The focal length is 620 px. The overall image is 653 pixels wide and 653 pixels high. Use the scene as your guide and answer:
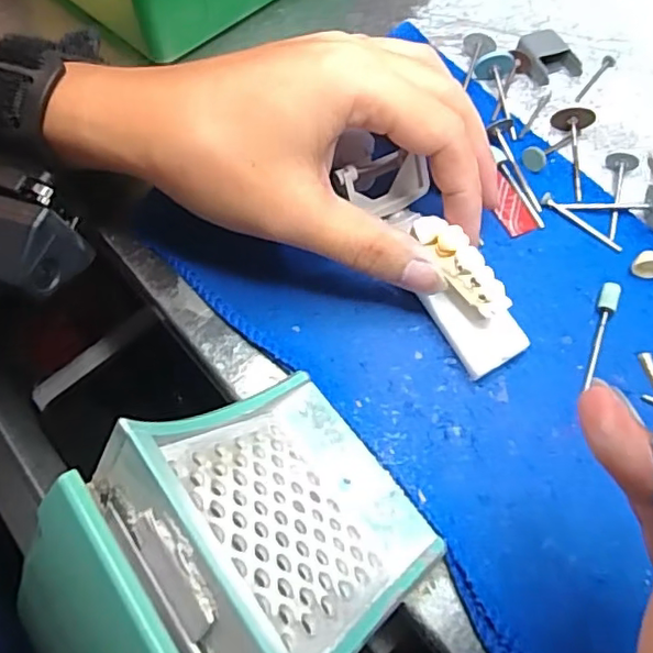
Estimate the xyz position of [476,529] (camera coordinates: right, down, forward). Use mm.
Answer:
(50, 65, 222)

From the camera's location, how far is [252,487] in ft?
0.627

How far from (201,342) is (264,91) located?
100 millimetres

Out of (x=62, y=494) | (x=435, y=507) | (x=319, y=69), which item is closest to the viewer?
(x=62, y=494)

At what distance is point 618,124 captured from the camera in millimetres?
301

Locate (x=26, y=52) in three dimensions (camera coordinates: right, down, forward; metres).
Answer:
(-0.107, -0.098, 0.207)

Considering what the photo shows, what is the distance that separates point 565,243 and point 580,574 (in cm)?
12.8

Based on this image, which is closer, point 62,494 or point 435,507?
point 62,494

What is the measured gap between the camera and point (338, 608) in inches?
7.17

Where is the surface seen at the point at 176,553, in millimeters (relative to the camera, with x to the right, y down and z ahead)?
(-34, 49, 152)

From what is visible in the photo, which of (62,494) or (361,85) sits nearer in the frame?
(62,494)

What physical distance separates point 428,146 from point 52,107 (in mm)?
133

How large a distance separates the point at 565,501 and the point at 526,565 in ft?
0.085

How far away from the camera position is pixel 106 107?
0.678ft

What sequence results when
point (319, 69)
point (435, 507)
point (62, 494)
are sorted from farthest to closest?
point (435, 507) → point (319, 69) → point (62, 494)

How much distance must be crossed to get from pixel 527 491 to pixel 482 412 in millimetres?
30

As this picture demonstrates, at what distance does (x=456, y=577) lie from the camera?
0.212m

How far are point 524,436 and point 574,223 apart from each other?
100 millimetres

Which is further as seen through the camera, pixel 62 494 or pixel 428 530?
pixel 428 530

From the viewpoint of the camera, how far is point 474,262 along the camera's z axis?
8.96 inches

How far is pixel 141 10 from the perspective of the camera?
0.874 ft

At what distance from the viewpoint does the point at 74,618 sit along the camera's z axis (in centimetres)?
17.1

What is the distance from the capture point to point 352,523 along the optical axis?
0.693ft
